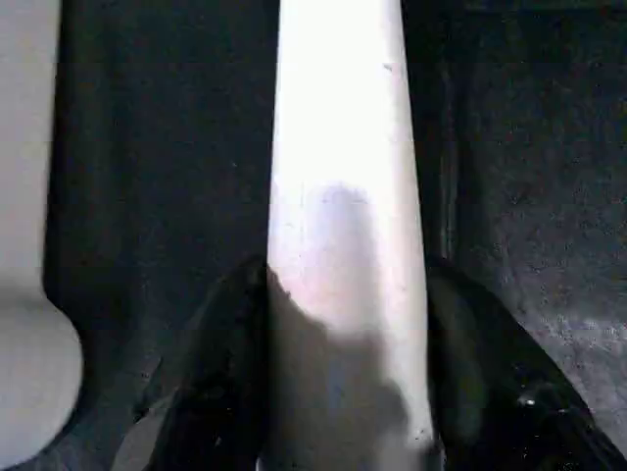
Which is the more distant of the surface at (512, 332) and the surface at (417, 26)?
For the surface at (512, 332) versus the surface at (417, 26), the deeper object is the surface at (417, 26).

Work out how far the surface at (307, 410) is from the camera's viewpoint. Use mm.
The surface at (307, 410) sits 81 millimetres from the camera.

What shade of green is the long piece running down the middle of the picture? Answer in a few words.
It's white, not green.

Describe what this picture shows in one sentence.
A long white bar runs down the middle between two black gripper fingers, with another pale piece with a rounded end at the left and a dark surface behind.

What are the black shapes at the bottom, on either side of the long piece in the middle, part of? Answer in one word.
Gripper

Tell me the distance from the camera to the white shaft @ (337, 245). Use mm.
By my estimate, the white shaft @ (337, 245) is 88 millimetres from the camera.

